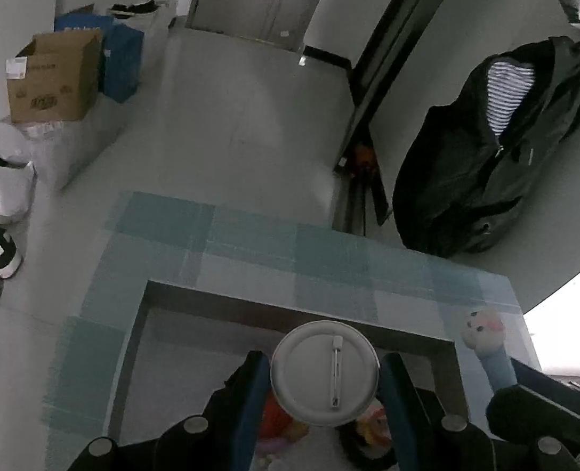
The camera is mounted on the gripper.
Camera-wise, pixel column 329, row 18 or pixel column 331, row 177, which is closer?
pixel column 331, row 177

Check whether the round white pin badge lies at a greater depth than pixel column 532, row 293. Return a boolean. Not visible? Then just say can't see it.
False.

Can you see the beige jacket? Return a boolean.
False

